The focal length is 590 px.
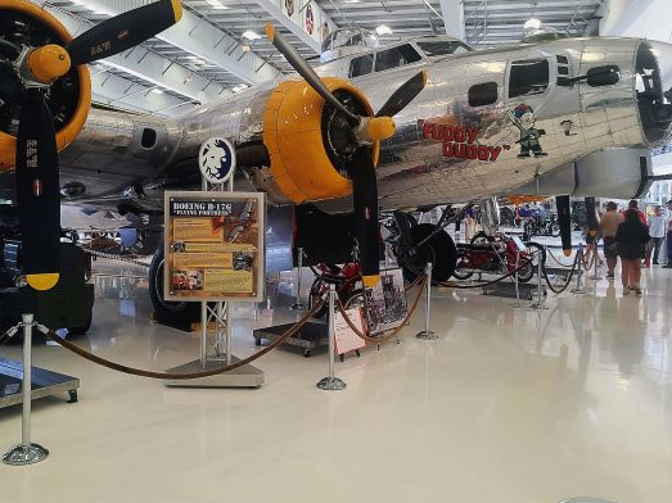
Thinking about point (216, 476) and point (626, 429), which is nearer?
point (216, 476)

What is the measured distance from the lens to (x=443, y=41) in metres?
7.55

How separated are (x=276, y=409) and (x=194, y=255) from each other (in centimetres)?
159

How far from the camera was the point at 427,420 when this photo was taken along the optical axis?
14.7 feet

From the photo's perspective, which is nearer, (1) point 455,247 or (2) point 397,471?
(2) point 397,471

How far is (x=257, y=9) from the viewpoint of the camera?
18.2 meters

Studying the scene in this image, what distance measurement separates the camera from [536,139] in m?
6.51

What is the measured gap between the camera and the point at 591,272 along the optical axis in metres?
15.7

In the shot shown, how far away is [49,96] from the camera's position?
4.66m

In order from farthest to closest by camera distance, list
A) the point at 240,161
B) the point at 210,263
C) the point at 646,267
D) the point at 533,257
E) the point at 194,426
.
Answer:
the point at 646,267, the point at 533,257, the point at 240,161, the point at 210,263, the point at 194,426

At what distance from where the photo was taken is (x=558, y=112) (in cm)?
637

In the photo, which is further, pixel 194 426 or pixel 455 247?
pixel 455 247

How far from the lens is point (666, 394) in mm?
5315

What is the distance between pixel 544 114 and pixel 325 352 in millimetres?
3527

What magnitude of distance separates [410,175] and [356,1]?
1243 cm

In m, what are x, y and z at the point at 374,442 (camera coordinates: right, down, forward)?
(0.26, 1.30, 4.04)

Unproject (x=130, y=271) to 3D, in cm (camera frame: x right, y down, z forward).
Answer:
(-520, 50, 1468)

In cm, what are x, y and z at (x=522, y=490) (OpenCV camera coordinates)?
(105, 135, 338)

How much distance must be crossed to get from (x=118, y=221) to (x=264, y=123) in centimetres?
910

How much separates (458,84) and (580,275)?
6.73 metres

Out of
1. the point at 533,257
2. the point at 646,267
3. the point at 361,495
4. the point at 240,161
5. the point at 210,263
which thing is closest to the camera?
the point at 361,495

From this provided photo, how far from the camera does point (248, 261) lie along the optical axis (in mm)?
5304

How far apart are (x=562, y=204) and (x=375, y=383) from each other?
5.91m
